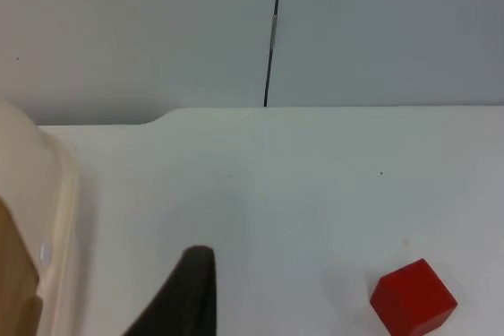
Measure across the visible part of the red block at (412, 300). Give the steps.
Real span ≈ 6.7 cm
Edges: (381, 321), (442, 281)
Apparent span = √((442 - 381)² + (321 - 281)²) = 73 px
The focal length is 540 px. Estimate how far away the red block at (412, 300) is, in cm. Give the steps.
Depth = focal length × real span / apparent span = 540 × 6.7 / 73 = 49.6 cm
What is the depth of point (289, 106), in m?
0.704
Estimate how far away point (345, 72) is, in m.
0.661
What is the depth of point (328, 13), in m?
0.590
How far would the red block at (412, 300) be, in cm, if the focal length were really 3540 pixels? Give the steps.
Depth = focal length × real span / apparent span = 3540 × 6.7 / 73 = 324.9 cm
